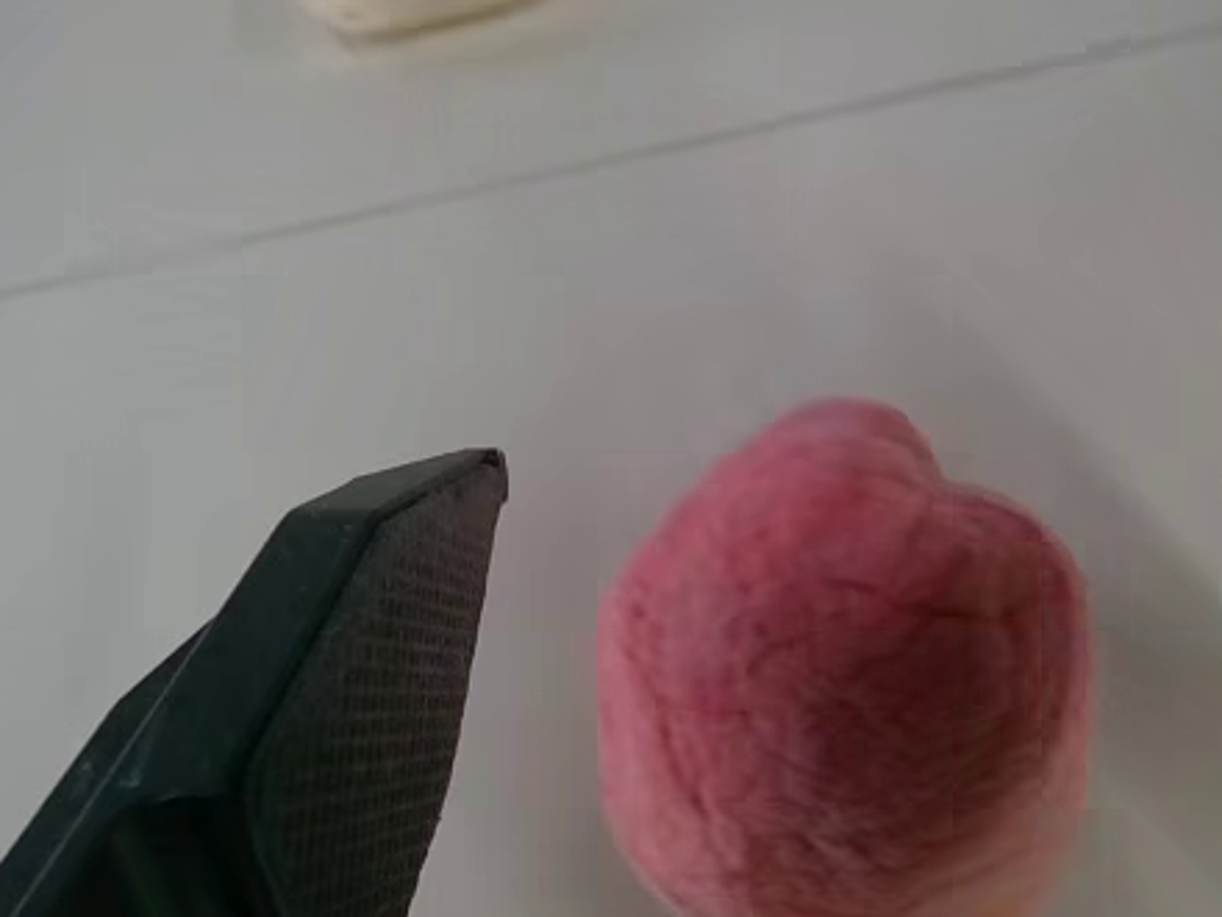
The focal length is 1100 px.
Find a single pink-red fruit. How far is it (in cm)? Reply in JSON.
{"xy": [845, 729], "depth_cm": 10.8}
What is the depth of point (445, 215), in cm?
23.3
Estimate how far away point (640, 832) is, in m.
0.118
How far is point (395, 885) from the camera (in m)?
0.075
